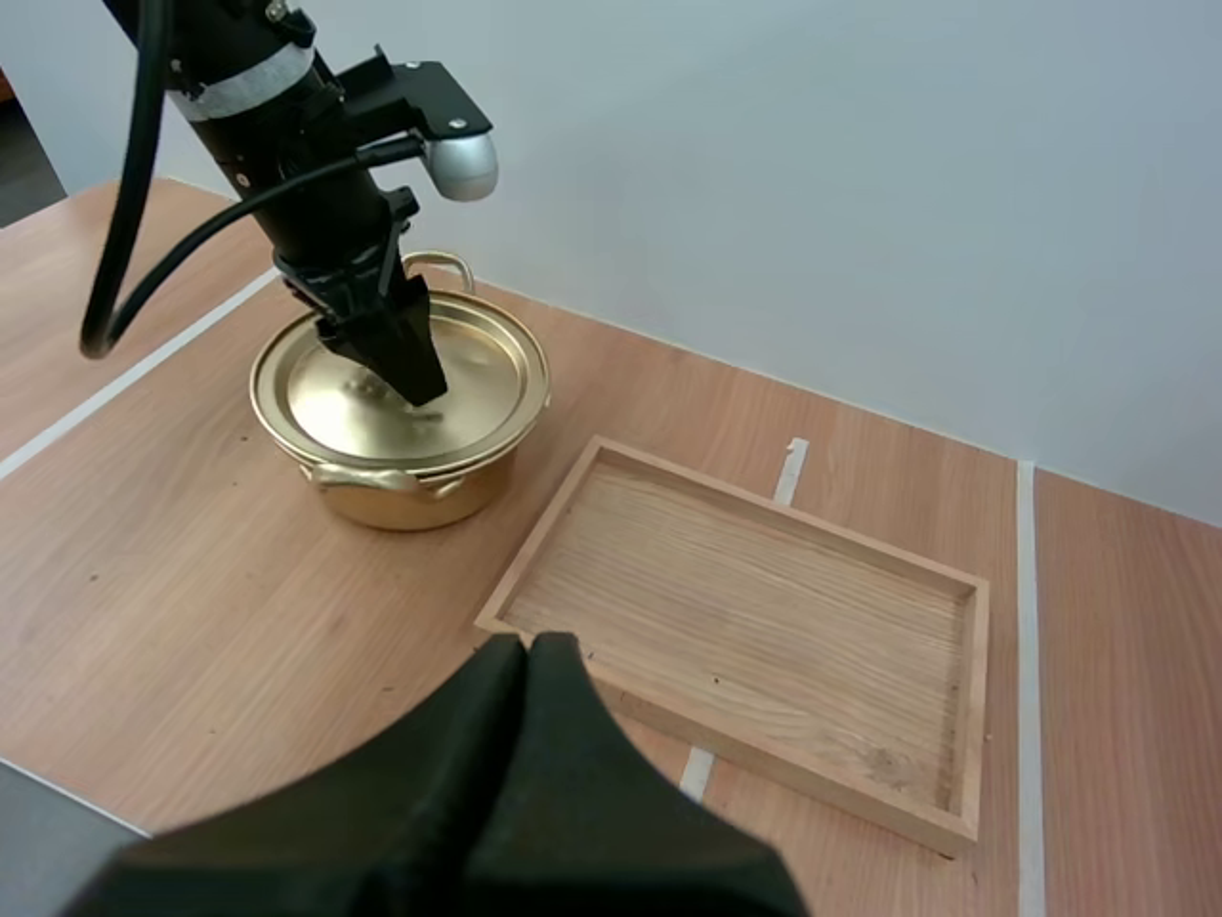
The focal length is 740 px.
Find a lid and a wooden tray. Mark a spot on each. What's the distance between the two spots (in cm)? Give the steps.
Lid: at (319, 402), depth ≈ 41.2 cm
Wooden tray: at (774, 639), depth ≈ 41.3 cm
Gap across the image ≈ 28.6 cm
Depth gap = 41.3 − 41.2 = 0.1 cm
Total distance = √(gap across the image² + depth gap²) = √(28.6² + 0.1²) = 28.6 cm
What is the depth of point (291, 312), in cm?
57.5
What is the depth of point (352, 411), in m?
0.408
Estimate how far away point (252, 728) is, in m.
0.357
